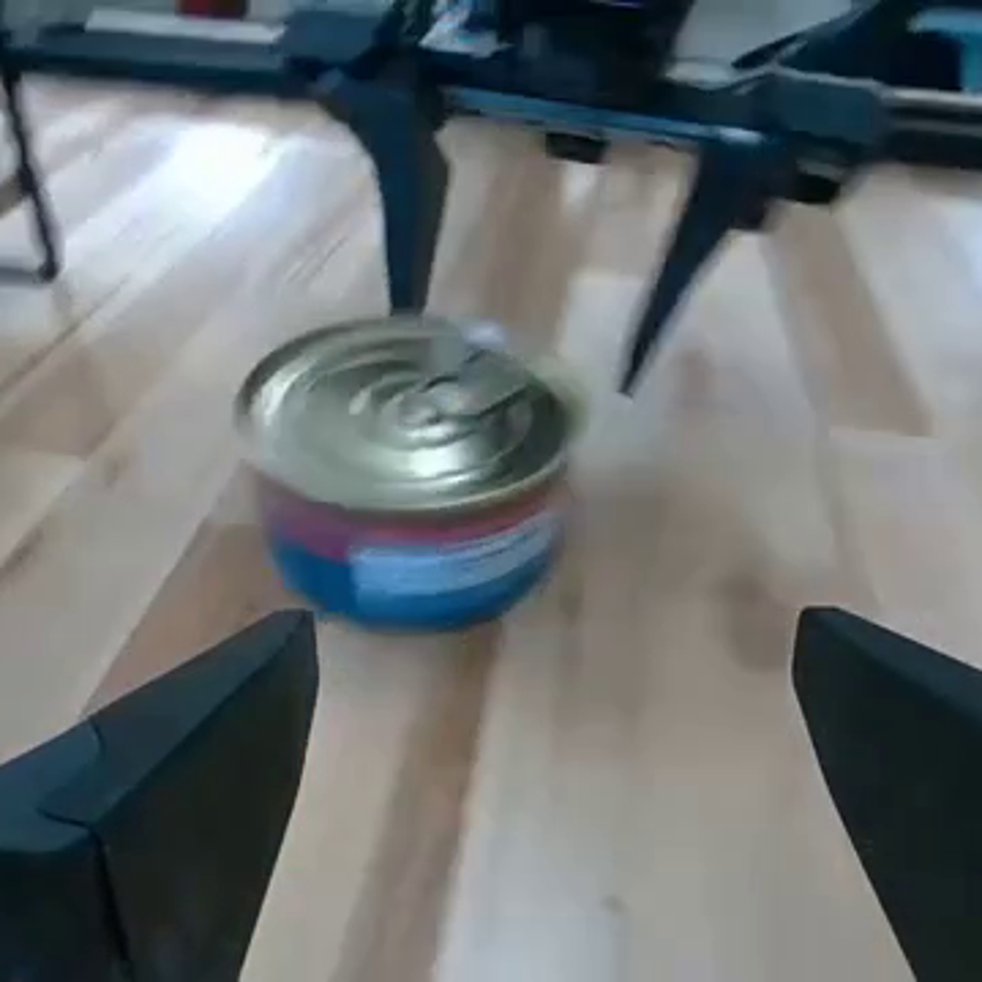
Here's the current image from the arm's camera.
**gripper aperture needed for the tin @ 407,492?
A. 1.1 inches
B. 2.7 inches
C. 0.7 inches
D. 1.7 inches**
B

